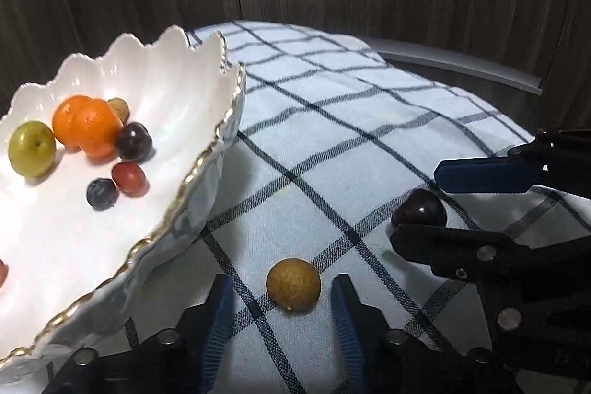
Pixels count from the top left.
From the gripper camera's point of view, where exactly is the dark plum? Please answer with x, y, z in mm using the axes x right, y down, z forward. (64, 1, 126)
